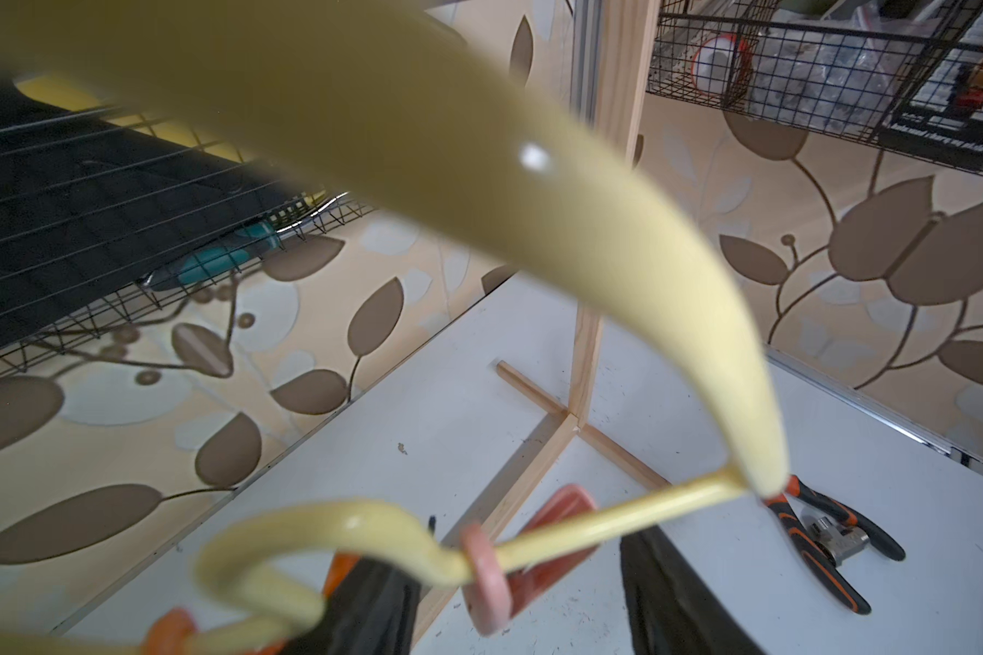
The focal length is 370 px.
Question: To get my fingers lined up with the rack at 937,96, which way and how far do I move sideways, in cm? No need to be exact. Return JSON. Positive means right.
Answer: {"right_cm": 31}

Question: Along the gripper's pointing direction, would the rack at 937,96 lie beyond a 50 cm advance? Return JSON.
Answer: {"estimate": false}

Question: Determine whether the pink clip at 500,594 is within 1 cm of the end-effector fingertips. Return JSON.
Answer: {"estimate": false}

